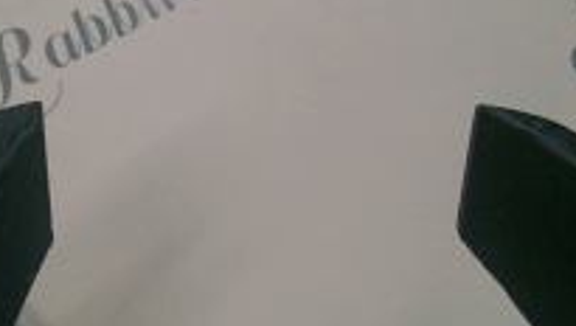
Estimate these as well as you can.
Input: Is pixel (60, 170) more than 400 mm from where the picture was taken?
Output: no
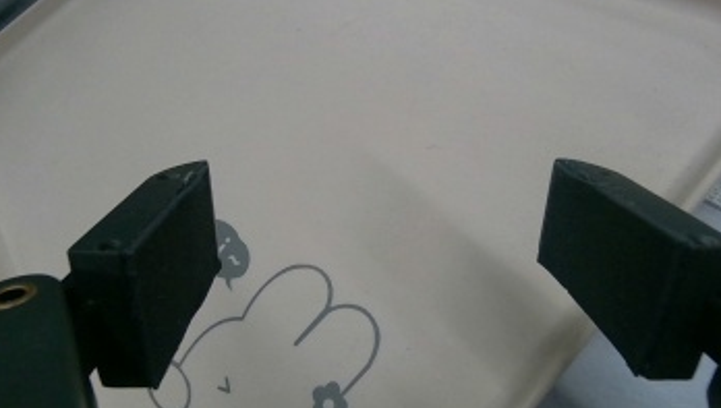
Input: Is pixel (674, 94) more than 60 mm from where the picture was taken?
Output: yes
